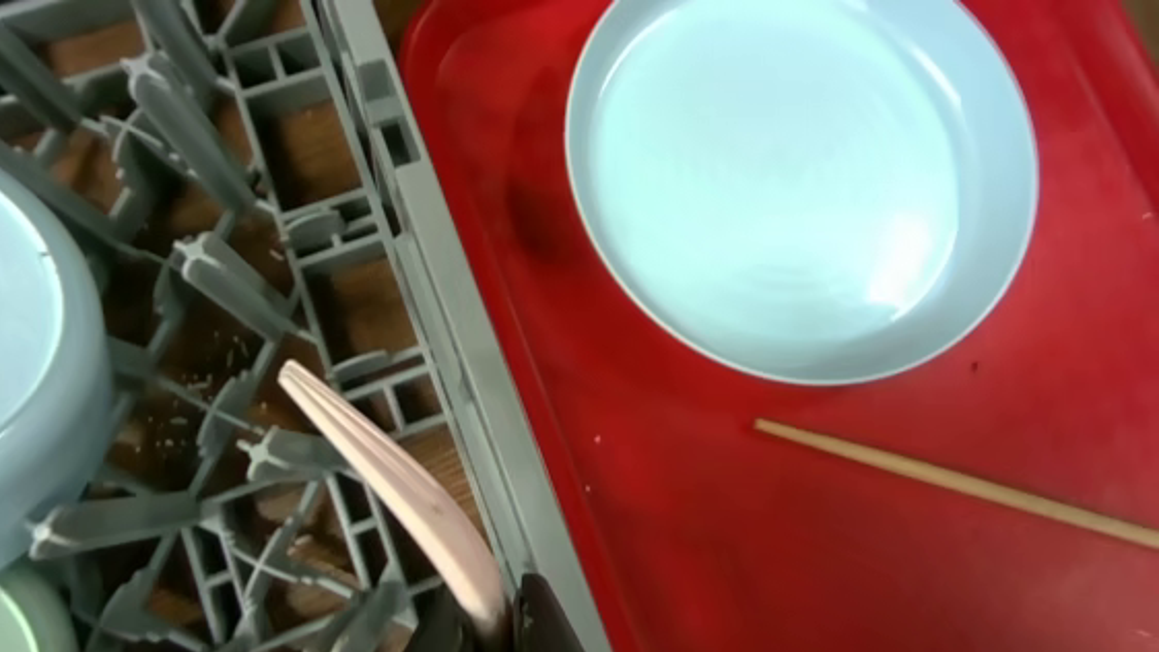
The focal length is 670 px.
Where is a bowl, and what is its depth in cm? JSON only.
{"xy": [803, 168], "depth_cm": 27.4}
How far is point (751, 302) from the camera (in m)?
0.263
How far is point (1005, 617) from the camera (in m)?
0.253
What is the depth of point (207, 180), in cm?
21.5
